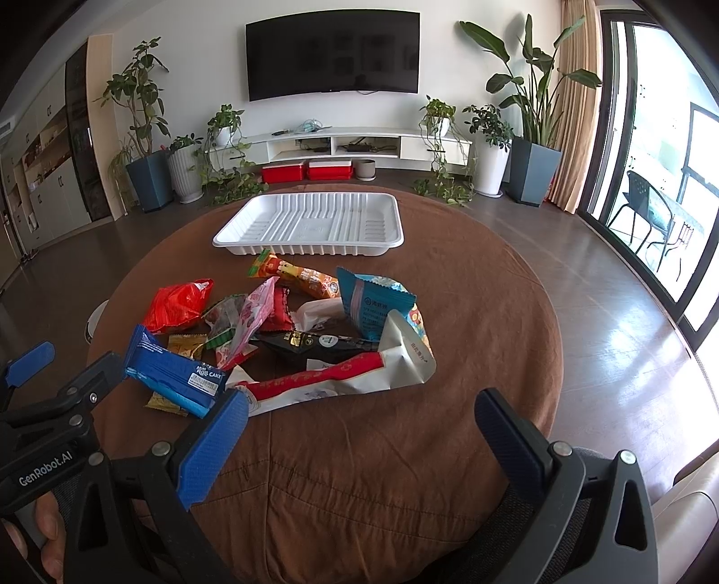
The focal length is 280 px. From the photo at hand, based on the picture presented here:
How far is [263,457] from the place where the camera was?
17.7 cm

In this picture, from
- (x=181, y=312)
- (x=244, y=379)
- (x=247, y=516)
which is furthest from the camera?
(x=181, y=312)

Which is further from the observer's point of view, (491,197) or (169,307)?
(491,197)

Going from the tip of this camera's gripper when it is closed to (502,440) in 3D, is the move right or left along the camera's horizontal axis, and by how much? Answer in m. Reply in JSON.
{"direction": "right", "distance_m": 0.047}

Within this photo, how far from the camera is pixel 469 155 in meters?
1.80

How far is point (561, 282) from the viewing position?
3.852 feet

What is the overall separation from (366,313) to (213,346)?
150 millimetres

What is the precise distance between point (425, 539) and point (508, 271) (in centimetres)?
34.2

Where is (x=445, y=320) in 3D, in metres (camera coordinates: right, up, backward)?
(0.091, -0.010, -0.284)

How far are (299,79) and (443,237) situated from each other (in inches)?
85.33

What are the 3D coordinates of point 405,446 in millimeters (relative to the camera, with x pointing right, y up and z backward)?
(34, -101, -187)

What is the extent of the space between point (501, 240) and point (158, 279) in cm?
56.5

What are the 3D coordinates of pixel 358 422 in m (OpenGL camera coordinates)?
(-0.001, -0.086, -0.203)

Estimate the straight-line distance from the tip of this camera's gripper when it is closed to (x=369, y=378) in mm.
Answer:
47

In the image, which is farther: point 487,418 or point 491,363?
point 491,363

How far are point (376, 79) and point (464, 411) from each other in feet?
7.75

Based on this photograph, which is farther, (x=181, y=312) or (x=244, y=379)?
(x=181, y=312)

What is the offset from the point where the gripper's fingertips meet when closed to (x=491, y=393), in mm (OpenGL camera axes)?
(48, 6, 38)

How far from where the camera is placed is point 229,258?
37.9 centimetres

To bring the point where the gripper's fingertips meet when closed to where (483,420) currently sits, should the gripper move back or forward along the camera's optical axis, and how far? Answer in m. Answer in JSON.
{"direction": "back", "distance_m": 0.037}

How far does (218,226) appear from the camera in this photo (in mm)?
467

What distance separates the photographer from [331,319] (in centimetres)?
27.0

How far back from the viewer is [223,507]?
0.472ft

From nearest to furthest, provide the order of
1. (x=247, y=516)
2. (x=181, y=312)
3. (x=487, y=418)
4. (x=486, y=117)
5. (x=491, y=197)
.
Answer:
(x=487, y=418) < (x=247, y=516) < (x=181, y=312) < (x=486, y=117) < (x=491, y=197)

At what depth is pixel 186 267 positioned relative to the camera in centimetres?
36.8

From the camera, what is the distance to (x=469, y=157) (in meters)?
1.81

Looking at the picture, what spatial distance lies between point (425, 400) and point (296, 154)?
7.400 feet
